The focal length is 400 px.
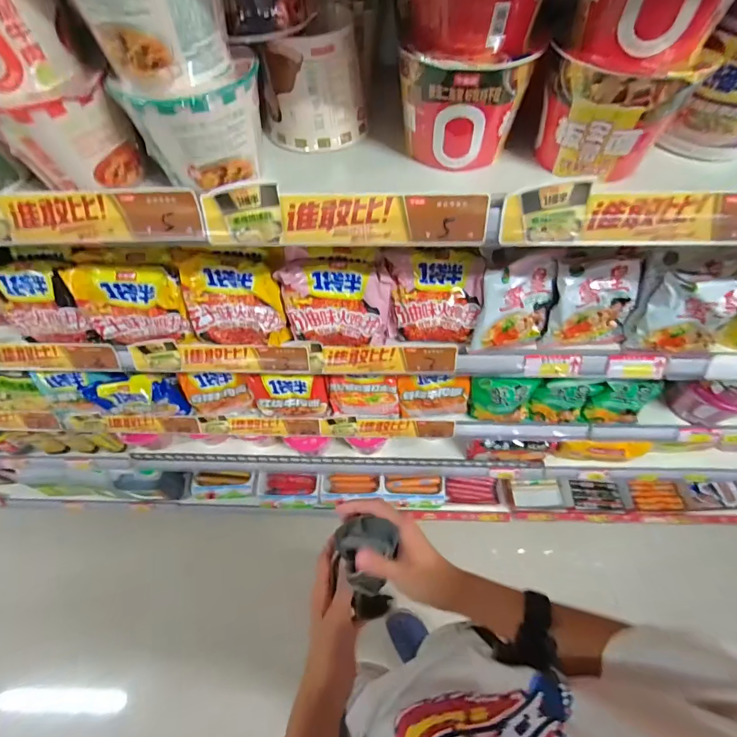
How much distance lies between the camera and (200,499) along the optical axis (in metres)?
1.405

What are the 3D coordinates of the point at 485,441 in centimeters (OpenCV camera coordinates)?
(29.9, 18.8, 102.2)

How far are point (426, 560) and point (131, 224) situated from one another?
0.497 meters

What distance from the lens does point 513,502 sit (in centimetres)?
139.5

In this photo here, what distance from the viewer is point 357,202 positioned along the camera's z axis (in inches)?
16.24

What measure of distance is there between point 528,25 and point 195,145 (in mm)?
318

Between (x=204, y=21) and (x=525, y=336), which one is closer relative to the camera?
(x=204, y=21)

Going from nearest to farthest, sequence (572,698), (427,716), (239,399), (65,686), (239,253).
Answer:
(572,698)
(427,716)
(239,253)
(239,399)
(65,686)

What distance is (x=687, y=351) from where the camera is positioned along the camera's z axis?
0.620 meters

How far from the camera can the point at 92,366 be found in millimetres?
677

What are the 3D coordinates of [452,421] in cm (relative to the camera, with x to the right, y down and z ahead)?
(18.2, 11.5, 86.6)

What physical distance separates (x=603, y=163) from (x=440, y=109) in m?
0.175

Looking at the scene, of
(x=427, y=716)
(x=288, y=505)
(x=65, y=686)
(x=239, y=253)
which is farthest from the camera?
(x=65, y=686)

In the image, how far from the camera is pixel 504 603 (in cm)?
43.0

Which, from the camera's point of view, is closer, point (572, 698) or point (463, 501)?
point (572, 698)

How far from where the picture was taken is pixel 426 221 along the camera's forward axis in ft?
1.370

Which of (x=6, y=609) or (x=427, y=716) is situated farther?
(x=6, y=609)

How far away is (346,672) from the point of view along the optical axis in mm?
429

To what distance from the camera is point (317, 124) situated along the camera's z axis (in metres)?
0.456

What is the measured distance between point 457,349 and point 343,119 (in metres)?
0.352

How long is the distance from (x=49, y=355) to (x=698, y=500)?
1879mm

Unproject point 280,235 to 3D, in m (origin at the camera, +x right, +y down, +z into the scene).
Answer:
(-0.096, -0.144, 0.433)

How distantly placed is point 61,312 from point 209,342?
0.712 ft
